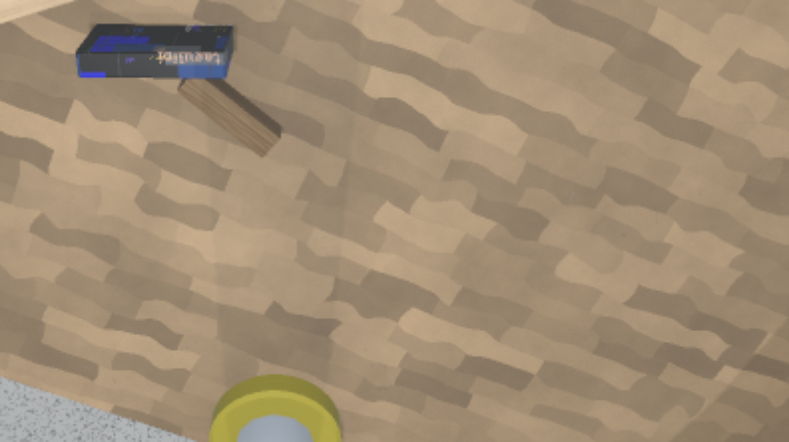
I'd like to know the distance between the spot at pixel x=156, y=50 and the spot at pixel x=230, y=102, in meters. 0.059
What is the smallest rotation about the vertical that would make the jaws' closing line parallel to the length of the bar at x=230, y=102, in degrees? 40
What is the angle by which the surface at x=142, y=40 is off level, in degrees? 90
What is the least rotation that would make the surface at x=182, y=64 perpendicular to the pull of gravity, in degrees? 1
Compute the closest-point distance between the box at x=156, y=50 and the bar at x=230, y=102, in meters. 0.007
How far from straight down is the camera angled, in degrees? 29
